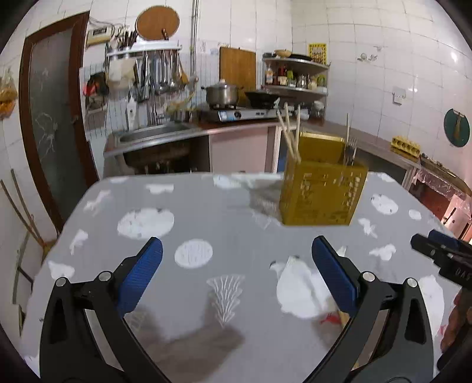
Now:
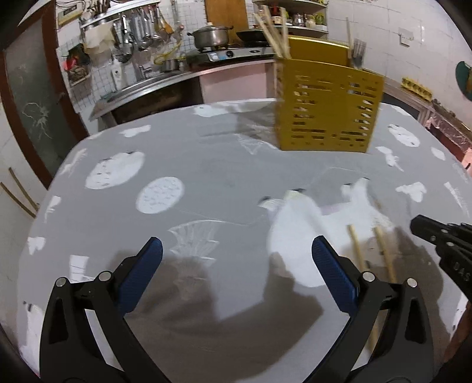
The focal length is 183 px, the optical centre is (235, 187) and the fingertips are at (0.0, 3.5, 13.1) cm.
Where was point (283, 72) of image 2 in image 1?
[294, 171]
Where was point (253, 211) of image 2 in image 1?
[265, 271]
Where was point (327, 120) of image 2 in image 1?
[321, 204]
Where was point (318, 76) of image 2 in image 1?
[318, 173]
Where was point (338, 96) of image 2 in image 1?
[331, 187]
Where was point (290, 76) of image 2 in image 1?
[299, 174]
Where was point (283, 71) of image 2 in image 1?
[294, 170]
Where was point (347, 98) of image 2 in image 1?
[337, 188]
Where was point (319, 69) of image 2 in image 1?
[320, 168]
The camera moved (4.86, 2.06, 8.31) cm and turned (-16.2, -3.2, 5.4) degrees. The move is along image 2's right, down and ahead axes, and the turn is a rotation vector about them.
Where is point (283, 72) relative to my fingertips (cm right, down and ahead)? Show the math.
Same point in image 1: (294, 171)
Lens distortion: too large to triangulate
Depth ≈ 17.6 cm
Right of the camera ≈ 5.4 cm
Down from the camera ≈ -13.3 cm
From the fingertips = (right, down, depth) − fingertips = (5.4, -13.3, 17.6) − (0.0, 3.5, 13.1) = (5.4, -16.8, 4.5) cm
Is that point where the fingertips would close? no
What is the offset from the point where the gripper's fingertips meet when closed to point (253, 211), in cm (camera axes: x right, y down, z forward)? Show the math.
Same point in image 1: (265, 271)
Lens distortion: too large to triangulate
Depth ≈ 18.2 cm
Right of the camera = (x − centre x) × depth / focal length = (253 − 235) × 18.2 / 183 = 1.8 cm
Down from the camera = (y − centre y) × depth / focal length = (211 − 187) × 18.2 / 183 = 2.4 cm
From the fingertips = (right, down, depth) − fingertips = (1.8, 2.4, 18.2) − (0.0, 3.5, 13.1) = (1.8, -1.1, 5.1) cm
Is that point where the fingertips would close? no
